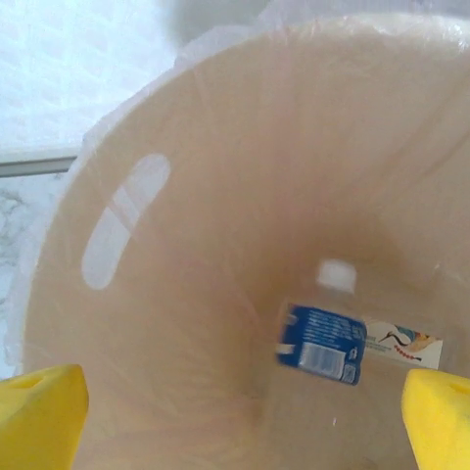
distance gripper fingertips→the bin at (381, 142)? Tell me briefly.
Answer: 21.7 cm.
